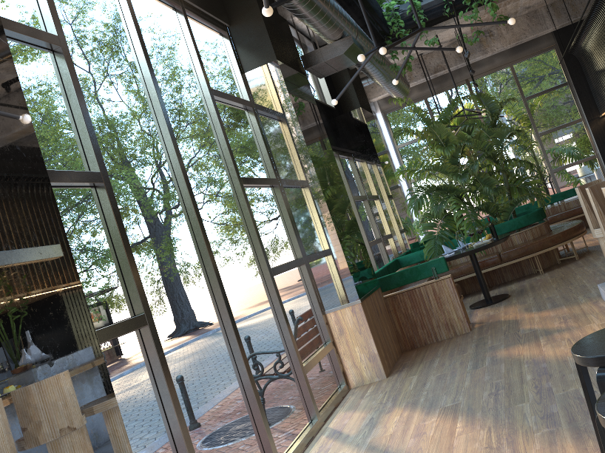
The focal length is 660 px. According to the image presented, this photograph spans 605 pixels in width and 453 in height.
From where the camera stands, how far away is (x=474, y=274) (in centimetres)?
931

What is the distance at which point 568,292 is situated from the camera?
7.22 m

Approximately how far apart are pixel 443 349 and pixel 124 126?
3.99 metres

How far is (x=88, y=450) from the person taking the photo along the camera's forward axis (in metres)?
2.38

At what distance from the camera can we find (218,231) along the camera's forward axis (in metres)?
4.98

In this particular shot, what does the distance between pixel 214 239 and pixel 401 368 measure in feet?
8.63

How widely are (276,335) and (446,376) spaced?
1.49 meters

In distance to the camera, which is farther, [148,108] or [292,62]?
[292,62]

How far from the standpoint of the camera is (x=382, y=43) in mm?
9898

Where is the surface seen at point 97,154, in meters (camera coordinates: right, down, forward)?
(-1.14, -0.41, 3.71)

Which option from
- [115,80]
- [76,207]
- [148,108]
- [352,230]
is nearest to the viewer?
[76,207]

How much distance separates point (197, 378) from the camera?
405 cm

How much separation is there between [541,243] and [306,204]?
428 cm

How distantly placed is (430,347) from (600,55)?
6969 mm

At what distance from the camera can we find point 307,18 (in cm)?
625

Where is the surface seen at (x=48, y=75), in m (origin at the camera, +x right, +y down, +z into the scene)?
(-1.38, -0.83, 3.62)

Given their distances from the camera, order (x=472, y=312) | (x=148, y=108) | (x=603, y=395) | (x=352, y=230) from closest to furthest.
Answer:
(x=603, y=395), (x=148, y=108), (x=352, y=230), (x=472, y=312)

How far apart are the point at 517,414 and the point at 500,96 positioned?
10760 mm

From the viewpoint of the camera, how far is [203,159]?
5.15m

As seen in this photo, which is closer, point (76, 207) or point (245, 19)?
point (76, 207)

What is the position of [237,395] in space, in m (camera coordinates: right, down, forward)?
(-0.42, 1.11, 4.44)

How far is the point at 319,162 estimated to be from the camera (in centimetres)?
665

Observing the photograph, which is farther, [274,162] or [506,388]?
[274,162]
